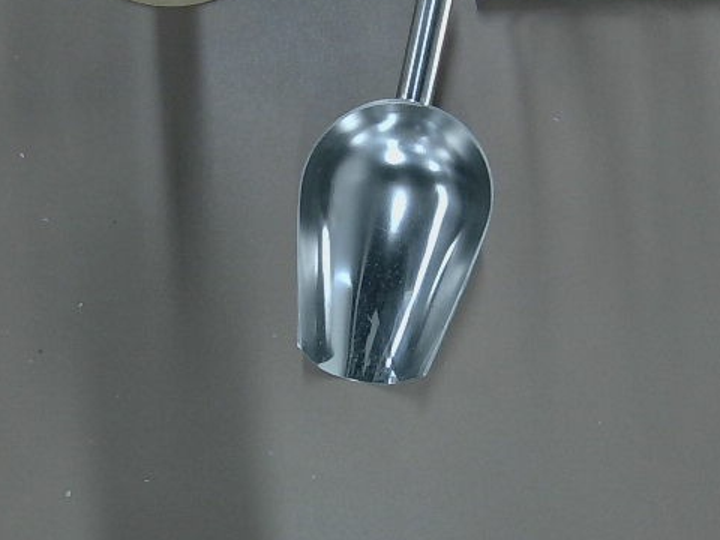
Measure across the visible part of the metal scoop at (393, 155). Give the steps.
Real span ≈ 8.7 cm
Endpoints: (311, 153), (487, 159)
Apparent span = √((487 − 311)² + (159 − 153)²) = 176 px
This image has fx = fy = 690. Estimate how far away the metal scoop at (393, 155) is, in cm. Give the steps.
Distance from the camera = focal length × real span ÷ apparent span = 690 × 8.7 ÷ 176 = 34.1 cm
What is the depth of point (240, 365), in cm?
38.2
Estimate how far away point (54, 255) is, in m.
0.388
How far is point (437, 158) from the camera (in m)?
0.342
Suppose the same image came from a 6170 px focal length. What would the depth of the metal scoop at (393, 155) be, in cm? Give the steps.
Distance from the camera = focal length × real span ÷ apparent span = 6170 × 8.7 ÷ 176 = 305.0 cm
